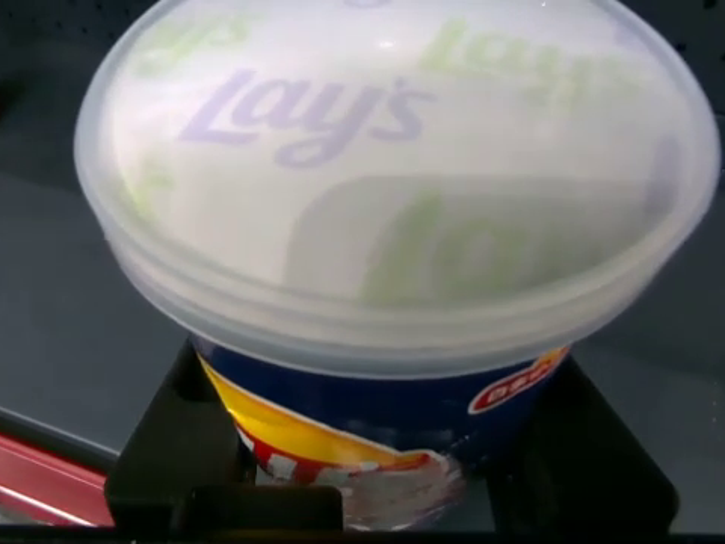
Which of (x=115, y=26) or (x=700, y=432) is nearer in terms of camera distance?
(x=700, y=432)

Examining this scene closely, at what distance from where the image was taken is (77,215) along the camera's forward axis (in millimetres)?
301

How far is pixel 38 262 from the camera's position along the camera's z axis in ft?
0.91

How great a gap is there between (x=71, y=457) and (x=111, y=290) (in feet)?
0.30

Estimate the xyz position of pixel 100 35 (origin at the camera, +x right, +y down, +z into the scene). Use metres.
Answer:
(-0.218, -0.198, 0.397)

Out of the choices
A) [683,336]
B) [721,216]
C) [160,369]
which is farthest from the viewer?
[721,216]

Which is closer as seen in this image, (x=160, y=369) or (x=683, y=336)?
(x=160, y=369)

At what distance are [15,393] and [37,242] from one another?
99mm

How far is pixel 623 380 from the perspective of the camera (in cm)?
27.0

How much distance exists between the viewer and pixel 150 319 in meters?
0.26

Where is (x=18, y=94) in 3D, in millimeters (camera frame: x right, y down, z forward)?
(-263, -137, 360)

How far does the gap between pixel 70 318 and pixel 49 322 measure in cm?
1.1

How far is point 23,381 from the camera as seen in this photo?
234mm

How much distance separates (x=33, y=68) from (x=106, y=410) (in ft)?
1.02

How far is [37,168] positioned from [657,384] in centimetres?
39.8

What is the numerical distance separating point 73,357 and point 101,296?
0.125ft

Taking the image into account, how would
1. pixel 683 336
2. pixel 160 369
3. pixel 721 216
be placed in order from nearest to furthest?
1. pixel 160 369
2. pixel 683 336
3. pixel 721 216

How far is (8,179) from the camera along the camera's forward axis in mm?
312

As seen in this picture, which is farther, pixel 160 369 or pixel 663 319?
pixel 663 319

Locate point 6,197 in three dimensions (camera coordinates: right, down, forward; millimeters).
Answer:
(-230, -48, 303)

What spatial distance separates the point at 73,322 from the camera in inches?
10.11

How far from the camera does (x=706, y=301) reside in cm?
30.7

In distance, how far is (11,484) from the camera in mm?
221
